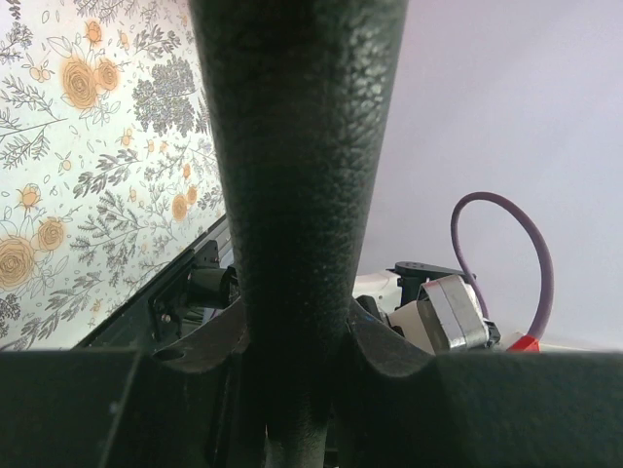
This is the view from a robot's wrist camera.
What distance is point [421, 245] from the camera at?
The camera is 806 millimeters from point [421, 245].

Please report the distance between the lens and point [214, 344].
About 81 millimeters from the camera.

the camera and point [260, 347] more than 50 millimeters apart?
yes

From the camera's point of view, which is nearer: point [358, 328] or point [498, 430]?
Point [498, 430], I think.

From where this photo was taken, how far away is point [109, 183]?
The depth is 401 millimeters.

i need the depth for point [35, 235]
Somewhere near 318 millimeters.

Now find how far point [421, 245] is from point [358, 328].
753 millimeters

